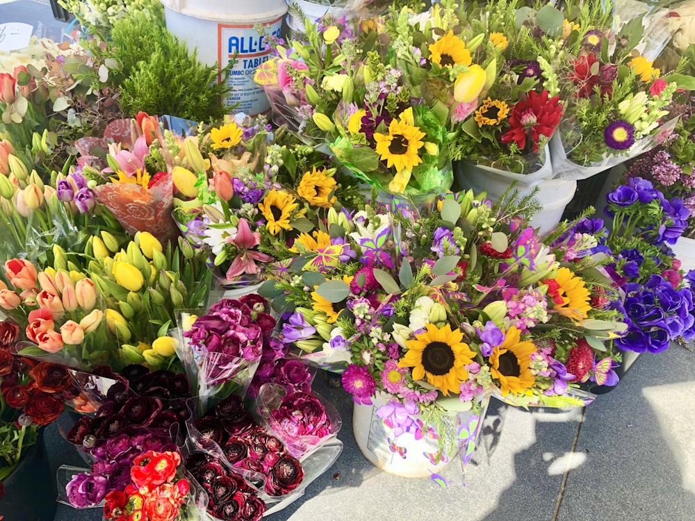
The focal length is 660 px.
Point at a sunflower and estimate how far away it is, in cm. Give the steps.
Pixel: (438, 358)
Opposite edges: (407, 340), (467, 377)
Size in the image = √((467 - 407)² + (377 - 340)²) = 70 px
True size ≈ 12.4 cm
Distance = focal length × true size / size in the image = 660 × 12.4 / 70 = 116.9 cm
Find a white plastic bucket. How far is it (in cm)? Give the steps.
Pixel: (500, 184)
Opposite edges: (456, 170), (568, 202)
Size in the image = √((568 - 456)² + (202 - 170)²) = 116 px
True size ≈ 29.5 cm
Distance = focal length × true size / size in the image = 660 × 29.5 / 116 = 167.8 cm
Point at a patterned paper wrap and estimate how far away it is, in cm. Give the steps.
Pixel: (142, 206)
Opposite edges: (94, 188), (178, 228)
Size in the image = √((178 - 94)² + (228 - 188)²) = 93 px
True size ≈ 19.3 cm
Distance = focal length × true size / size in the image = 660 × 19.3 / 93 = 137.0 cm
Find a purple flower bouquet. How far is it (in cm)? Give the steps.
Pixel: (297, 417)
Opposite edges: (258, 397), (335, 436)
Size in the image = √((335 - 258)² + (436 - 397)²) = 86 px
True size ≈ 16.9 cm
Distance = focal length × true size / size in the image = 660 × 16.9 / 86 = 129.7 cm
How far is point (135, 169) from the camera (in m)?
1.414
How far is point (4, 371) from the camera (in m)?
1.227
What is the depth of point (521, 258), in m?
1.254
